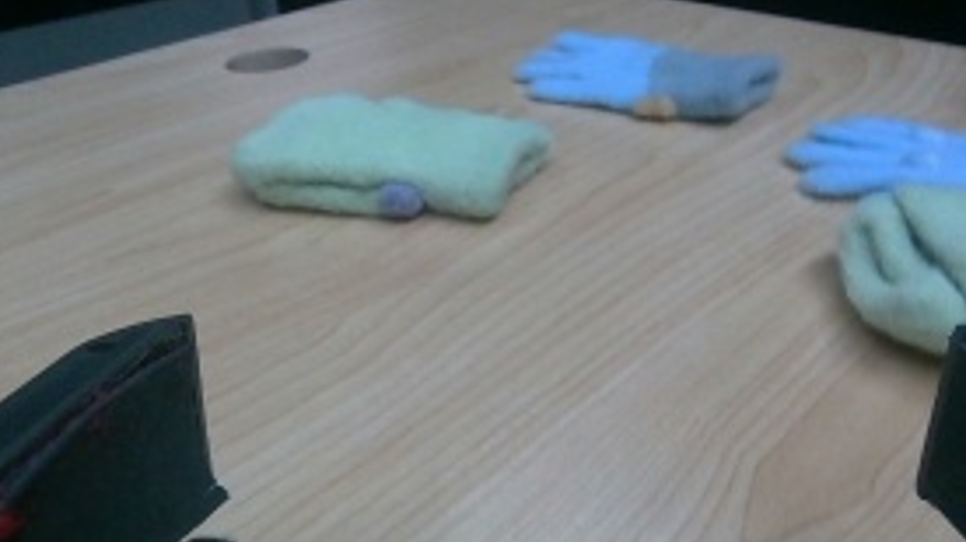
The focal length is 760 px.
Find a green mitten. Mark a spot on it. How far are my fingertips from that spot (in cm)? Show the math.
Where the fingertips would meet: at (558, 376), depth ≈ 11.4 cm
Green mitten: at (390, 162), depth ≈ 27.8 cm
Ahead = object depth - fingertip depth = 27.8 - 11.4 = 16.4 cm
Right of the fingertips ≈ -4.7 cm
Down from the fingertips ≈ -6.7 cm
Total distance = √(ahead² + right² + down²) = √(16.4² + (-4.7)² + (-6.7)²) = 18.3 cm
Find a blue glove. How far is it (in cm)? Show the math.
Position in the image: (652, 75)
Opposite edges: (524, 60), (766, 95)
Size in pixels = √((766 - 524)² + (95 - 60)²) = 245 px
Actual size ≈ 12.7 cm
Distance from the camera = focal length · actual size / size in pixels = 760 · 12.7 / 245 = 39.4 cm
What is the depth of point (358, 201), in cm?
28.1
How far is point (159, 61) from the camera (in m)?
0.469
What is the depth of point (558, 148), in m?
0.328
